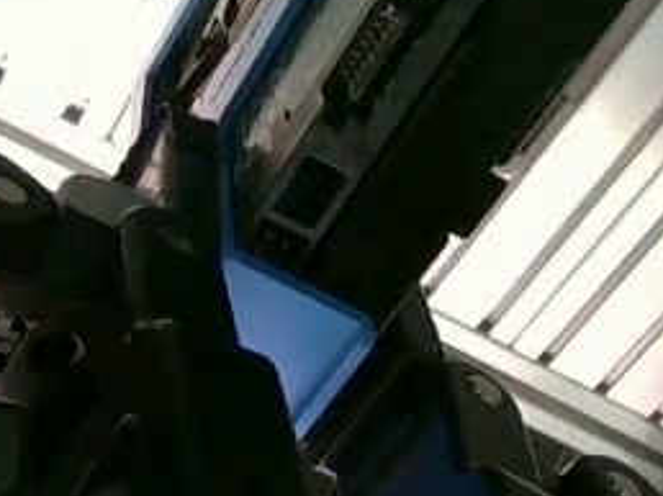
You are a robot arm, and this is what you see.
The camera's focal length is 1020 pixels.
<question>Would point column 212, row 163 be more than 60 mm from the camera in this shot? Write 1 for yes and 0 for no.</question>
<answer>1</answer>
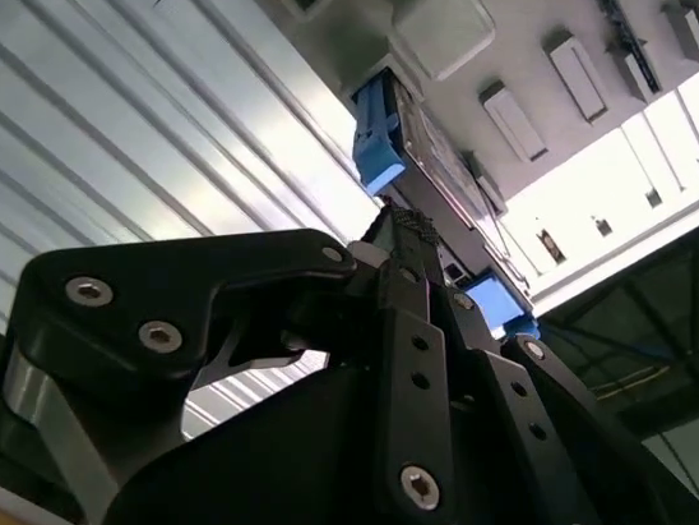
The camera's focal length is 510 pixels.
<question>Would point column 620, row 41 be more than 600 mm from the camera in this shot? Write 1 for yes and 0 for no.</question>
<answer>0</answer>
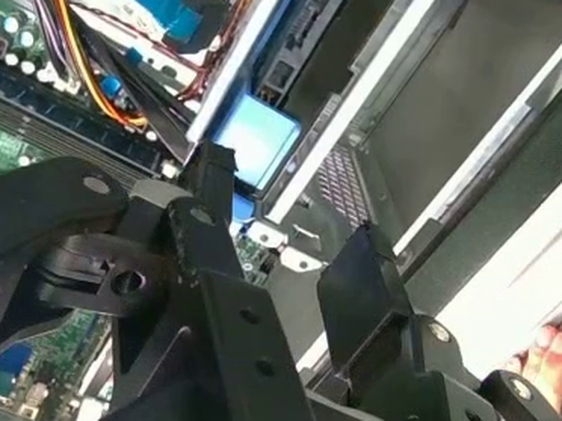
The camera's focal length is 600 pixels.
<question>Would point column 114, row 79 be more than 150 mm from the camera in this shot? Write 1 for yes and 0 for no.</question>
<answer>1</answer>
